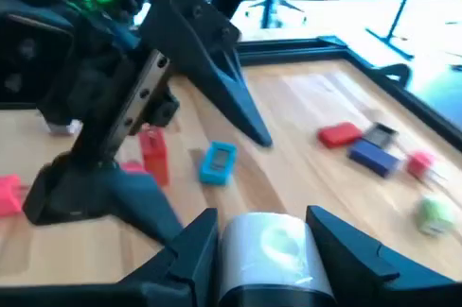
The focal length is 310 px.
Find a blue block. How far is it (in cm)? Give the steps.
Position in the image: (366, 153)
Opposite edges: (352, 146), (393, 169)
Span in the image = √((393 − 352)² + (169 − 146)²) = 47 px
True span ≈ 6.3 cm
Distance from the camera = focal length × true span ÷ span in the image = 310 × 6.3 ÷ 47 = 41.6 cm
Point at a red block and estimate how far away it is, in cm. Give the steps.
Position in the image: (341, 134)
Opposite edges: (319, 140), (359, 130)
Span in the image = √((359 − 319)² + (140 − 130)²) = 41 px
True span ≈ 6.5 cm
Distance from the camera = focal length × true span ÷ span in the image = 310 × 6.5 ÷ 41 = 49.1 cm
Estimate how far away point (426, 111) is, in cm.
52.7
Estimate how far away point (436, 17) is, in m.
3.630
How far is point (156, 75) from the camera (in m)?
0.169
